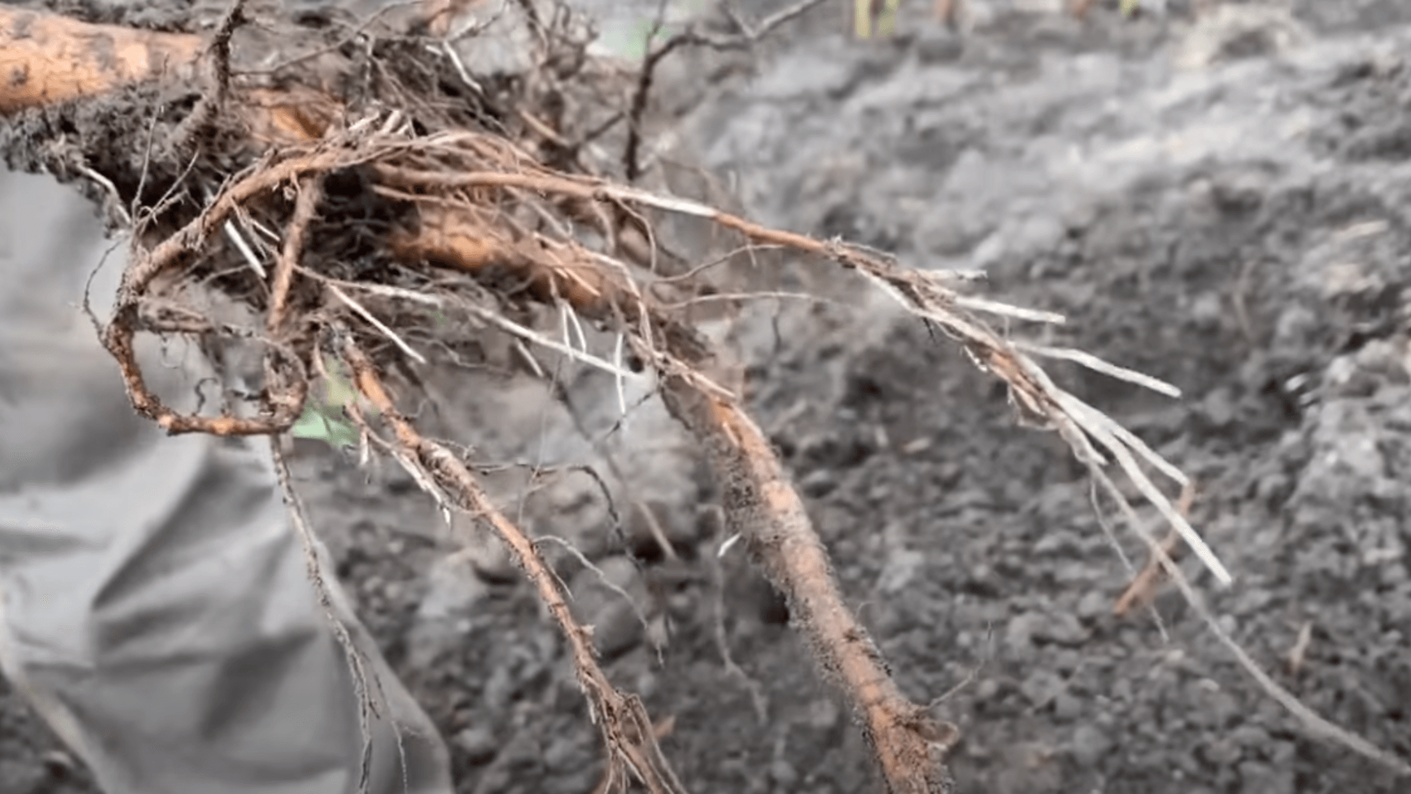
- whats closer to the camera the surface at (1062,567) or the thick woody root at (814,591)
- It's the thick woody root at (814,591).
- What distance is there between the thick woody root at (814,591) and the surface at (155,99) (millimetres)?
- About 192 millimetres.
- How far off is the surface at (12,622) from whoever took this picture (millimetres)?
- About 411 millimetres from the camera.
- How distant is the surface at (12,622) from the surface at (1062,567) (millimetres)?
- About 268 millimetres apart.
